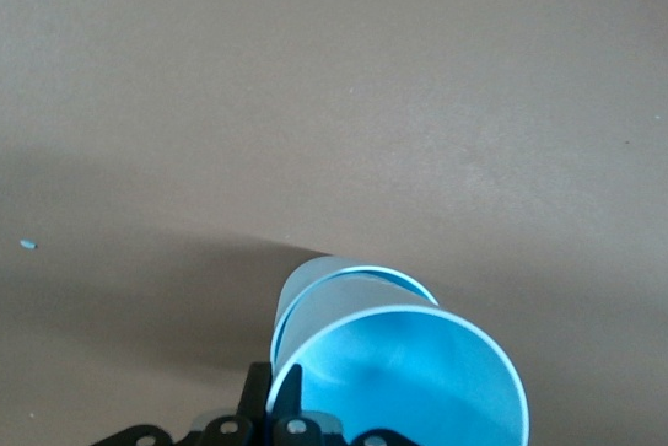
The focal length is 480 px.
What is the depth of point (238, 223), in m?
0.26
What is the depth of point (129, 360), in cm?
26.1
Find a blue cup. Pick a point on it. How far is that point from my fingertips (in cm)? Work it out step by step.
Where the fingertips would meet: pixel (274, 408), depth ≈ 16.4 cm
Blue cup: pixel (389, 361), depth ≈ 21.2 cm
Ahead = object depth − fingertip depth = 21.2 − 16.4 = 4.8 cm
Right of the fingertips ≈ 4.8 cm
Down from the fingertips ≈ -0.3 cm
Straight-line distance = √(ahead² + right² + down²) = √(4.8² + 4.8² + (-0.3)²) = 6.8 cm
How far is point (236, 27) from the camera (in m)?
0.24
